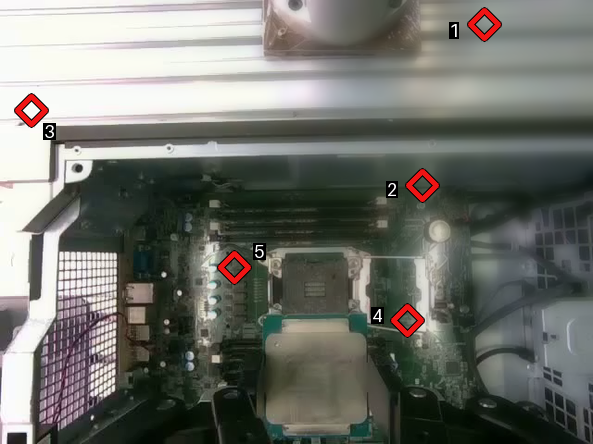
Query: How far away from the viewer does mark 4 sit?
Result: 33cm
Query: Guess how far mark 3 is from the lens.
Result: 38cm
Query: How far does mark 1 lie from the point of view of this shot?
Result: 37cm
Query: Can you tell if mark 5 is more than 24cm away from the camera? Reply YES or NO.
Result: YES
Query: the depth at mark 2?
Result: 33cm
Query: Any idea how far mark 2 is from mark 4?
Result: 12cm
